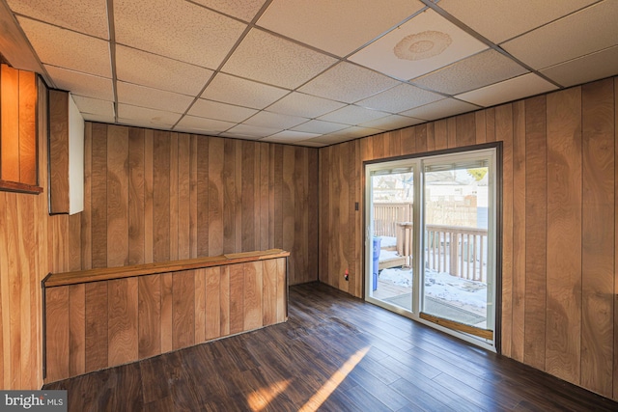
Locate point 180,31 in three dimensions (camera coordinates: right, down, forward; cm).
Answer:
(-76, -102, 164)

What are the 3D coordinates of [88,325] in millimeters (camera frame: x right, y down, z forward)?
(-2120, 1151, 2686)

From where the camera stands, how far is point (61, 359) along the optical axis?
2.56 m

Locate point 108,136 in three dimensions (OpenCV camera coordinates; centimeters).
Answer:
(-271, -94, 378)

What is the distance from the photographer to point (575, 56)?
6.29 ft

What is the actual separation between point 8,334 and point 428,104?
3.82 m

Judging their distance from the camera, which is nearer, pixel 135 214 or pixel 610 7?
pixel 610 7

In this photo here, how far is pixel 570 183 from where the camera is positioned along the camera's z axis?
2.49 meters

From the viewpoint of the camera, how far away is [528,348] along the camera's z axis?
9.05 ft

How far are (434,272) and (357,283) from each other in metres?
1.39

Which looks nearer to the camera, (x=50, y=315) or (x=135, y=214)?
(x=50, y=315)

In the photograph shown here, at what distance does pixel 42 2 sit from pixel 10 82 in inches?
44.9

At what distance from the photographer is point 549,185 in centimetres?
261

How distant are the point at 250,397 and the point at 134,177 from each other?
3.24 m

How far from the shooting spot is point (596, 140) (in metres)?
2.35

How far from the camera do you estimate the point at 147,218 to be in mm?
4031

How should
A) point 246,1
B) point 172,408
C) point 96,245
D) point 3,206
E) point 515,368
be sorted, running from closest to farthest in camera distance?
1. point 246,1
2. point 3,206
3. point 172,408
4. point 515,368
5. point 96,245

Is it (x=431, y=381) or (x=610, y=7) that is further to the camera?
(x=431, y=381)

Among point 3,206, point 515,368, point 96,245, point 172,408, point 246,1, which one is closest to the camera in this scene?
point 246,1

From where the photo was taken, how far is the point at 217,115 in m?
3.37

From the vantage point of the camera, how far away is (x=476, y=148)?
314cm

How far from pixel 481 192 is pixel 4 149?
434 cm

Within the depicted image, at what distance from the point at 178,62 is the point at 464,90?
2.42 metres
